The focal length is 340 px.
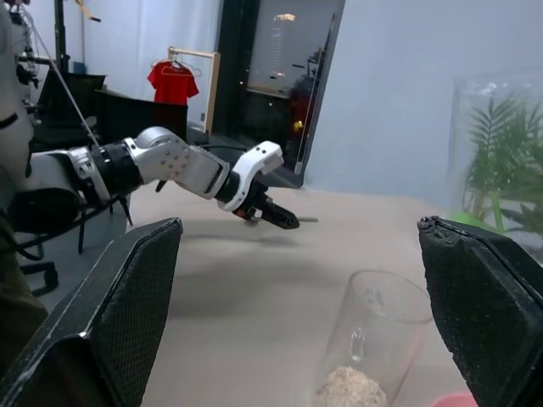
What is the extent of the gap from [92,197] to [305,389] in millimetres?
303

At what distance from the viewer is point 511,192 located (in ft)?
1.507

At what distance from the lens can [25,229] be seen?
0.337 meters

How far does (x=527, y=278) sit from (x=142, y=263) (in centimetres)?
7.7

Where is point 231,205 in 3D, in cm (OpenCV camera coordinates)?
(-5.6, 0.3, 50.3)

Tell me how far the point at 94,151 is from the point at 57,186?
2.57 inches

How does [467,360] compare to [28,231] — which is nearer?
[467,360]

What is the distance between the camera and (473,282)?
7.2 centimetres

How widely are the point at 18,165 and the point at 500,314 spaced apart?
0.374m

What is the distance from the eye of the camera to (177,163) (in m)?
0.428

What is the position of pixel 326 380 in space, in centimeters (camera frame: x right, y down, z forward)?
(5.0, 15.4, 29.0)

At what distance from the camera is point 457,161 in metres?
0.534

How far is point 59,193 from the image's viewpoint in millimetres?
345

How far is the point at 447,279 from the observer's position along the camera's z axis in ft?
0.273

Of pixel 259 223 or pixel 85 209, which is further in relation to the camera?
pixel 259 223

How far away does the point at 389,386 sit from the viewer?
0.261m

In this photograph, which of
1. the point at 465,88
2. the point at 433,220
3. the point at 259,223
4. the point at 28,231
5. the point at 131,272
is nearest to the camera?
the point at 131,272

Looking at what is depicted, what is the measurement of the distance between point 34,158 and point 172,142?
0.147 meters

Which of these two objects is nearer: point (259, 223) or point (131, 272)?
point (131, 272)

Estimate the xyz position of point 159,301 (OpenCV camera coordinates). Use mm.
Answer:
(-26, 23, 80)

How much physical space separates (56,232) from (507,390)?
1.315ft

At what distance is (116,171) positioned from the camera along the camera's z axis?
386 mm

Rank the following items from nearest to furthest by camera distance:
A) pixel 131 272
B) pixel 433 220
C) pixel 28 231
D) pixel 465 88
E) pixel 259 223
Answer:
pixel 131 272 < pixel 433 220 < pixel 28 231 < pixel 465 88 < pixel 259 223
